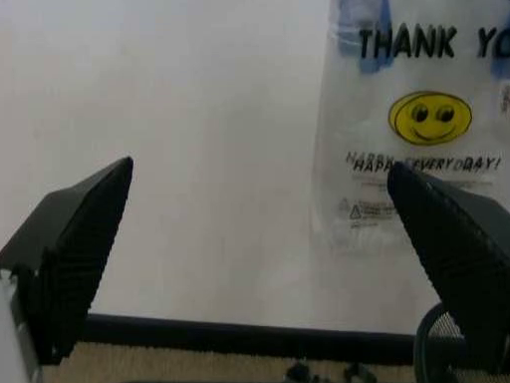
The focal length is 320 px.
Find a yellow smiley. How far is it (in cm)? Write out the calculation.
Pixel: (424, 117)
Endpoints: (388, 118), (471, 118)
Apparent span = 471 − 388 = 83 px
Real span ≈ 11.8 cm
Distance = focal length × real span ÷ apparent span = 320 × 11.8 ÷ 83 = 45.5 cm
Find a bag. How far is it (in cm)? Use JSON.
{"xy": [437, 84], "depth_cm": 45.7}
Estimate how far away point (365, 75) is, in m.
0.462
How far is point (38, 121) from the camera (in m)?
0.505
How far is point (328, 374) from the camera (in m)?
0.581
